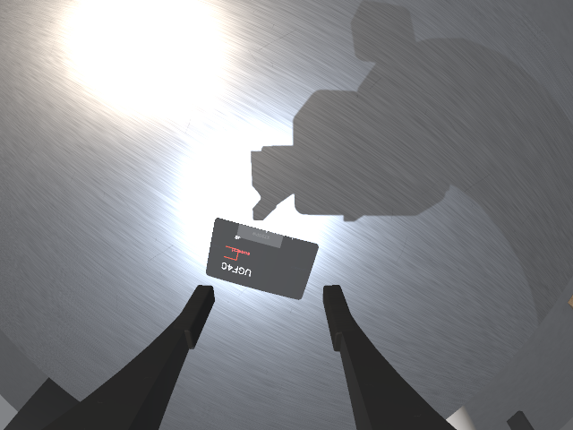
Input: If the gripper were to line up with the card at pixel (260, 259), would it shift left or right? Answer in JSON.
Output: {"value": "left"}
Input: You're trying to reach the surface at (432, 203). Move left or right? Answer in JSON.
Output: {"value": "right"}
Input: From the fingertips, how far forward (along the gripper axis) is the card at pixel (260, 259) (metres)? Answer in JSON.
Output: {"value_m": 0.088}
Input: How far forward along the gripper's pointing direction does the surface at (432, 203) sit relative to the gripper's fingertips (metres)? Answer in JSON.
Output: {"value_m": 0.082}
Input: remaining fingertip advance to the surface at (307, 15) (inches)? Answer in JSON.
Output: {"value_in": 3.3}
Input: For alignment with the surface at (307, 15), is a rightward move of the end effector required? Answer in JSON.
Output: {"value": true}
